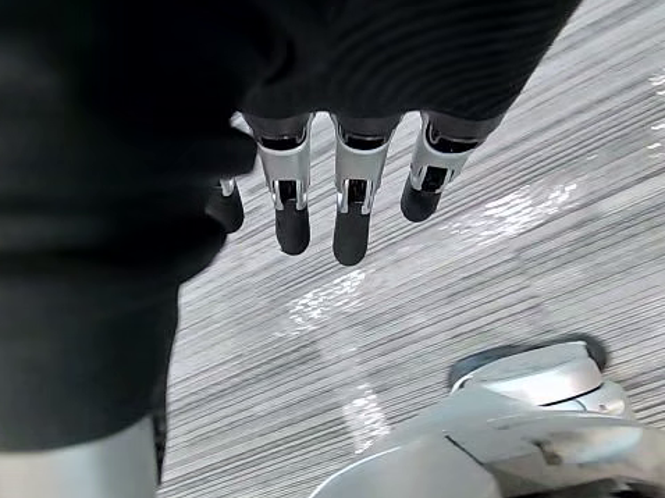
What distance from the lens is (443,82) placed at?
7.3cm

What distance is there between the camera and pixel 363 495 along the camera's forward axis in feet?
0.290

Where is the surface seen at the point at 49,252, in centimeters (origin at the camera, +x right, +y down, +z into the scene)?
(-3.1, 0.0, 4.5)

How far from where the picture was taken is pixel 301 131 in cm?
12.5

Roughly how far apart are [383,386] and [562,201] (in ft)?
1.092

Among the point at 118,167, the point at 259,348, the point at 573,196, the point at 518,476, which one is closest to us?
the point at 118,167

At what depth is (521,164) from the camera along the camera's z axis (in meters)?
0.556

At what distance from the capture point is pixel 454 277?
561 millimetres

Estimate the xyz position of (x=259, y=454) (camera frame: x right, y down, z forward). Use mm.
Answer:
(-112, 313, 618)

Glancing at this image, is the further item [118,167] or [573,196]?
[573,196]

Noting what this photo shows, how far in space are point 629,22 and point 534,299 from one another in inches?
14.43

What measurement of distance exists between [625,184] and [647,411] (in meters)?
0.266

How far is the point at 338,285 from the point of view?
610mm

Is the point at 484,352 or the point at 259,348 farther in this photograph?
the point at 259,348

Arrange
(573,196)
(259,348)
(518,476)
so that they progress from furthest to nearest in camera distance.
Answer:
(259,348) → (573,196) → (518,476)

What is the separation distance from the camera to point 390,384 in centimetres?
56.9

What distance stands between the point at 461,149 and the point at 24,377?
0.115 m

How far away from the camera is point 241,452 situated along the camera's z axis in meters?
0.628

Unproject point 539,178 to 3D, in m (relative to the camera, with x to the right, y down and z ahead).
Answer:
(0.263, -0.089, 0.547)

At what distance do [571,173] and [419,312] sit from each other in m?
0.257

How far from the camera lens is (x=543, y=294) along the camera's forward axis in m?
0.526

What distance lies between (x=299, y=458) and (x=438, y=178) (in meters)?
0.566
